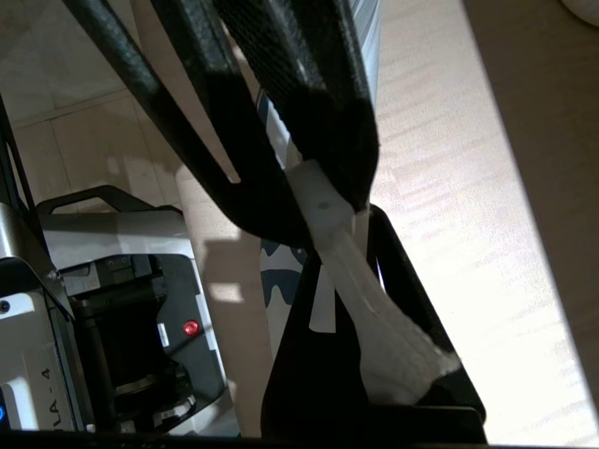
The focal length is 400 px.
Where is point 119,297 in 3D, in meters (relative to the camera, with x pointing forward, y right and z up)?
(0.832, -0.366, -0.148)

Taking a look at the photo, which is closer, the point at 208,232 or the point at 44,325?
the point at 208,232

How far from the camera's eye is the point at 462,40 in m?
0.258

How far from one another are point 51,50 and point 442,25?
47.61 inches

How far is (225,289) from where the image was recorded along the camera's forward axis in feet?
0.781

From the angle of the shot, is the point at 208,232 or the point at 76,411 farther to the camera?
the point at 76,411

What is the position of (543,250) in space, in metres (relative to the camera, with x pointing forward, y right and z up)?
(0.237, 0.149, -0.016)

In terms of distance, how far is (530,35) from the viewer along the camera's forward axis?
25.9 cm

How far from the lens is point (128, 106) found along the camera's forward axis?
1.095 meters

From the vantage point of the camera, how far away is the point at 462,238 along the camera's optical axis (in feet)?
0.781

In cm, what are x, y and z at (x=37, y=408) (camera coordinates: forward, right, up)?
(34.4, -22.0, -15.5)

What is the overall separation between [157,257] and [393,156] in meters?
0.655

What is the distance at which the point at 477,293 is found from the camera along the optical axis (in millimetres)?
232

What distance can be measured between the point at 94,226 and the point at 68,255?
2.93 inches

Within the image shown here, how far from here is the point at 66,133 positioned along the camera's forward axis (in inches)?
42.99

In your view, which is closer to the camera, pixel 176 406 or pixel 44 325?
pixel 44 325

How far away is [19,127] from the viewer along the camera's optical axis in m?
1.102

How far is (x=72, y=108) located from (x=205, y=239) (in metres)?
1.067

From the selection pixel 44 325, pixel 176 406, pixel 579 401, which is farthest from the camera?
pixel 176 406

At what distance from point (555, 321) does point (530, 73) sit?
159 mm

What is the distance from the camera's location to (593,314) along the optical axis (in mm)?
228

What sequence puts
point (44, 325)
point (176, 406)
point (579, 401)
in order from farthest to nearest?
1. point (176, 406)
2. point (44, 325)
3. point (579, 401)

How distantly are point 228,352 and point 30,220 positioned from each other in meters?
0.307
